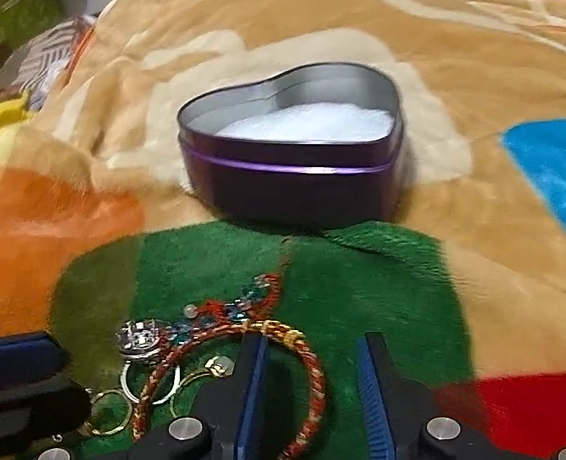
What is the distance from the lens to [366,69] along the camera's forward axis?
200mm

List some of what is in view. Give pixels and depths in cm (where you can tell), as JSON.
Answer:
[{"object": "red-and-gold braided bracelet", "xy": [316, 393]}, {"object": "red beaded cord", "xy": [244, 302]}, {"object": "purple heart-shaped tin", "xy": [293, 182], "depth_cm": 14.9}, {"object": "gold ring", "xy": [110, 411]}]

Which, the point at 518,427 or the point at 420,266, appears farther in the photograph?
the point at 420,266

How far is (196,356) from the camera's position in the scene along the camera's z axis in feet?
0.44

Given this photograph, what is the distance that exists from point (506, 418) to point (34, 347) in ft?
0.49

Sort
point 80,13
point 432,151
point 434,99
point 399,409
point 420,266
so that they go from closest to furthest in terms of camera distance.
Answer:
point 399,409
point 420,266
point 432,151
point 434,99
point 80,13

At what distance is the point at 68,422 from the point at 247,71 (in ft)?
0.77

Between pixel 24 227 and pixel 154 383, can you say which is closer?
pixel 154 383

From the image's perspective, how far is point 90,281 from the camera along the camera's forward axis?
0.529 feet

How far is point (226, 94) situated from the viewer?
0.649 ft

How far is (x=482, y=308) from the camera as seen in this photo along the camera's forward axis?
119 millimetres

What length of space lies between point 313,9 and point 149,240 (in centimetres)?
21.5

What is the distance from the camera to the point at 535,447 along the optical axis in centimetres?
8.8

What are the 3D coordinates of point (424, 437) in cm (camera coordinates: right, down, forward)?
(2.6, 3.9, 7.2)

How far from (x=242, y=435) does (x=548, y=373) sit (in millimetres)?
85

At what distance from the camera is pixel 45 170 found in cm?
20.8

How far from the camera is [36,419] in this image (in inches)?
3.99

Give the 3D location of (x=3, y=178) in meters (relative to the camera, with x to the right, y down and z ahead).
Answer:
(-0.152, -0.028, 0.199)
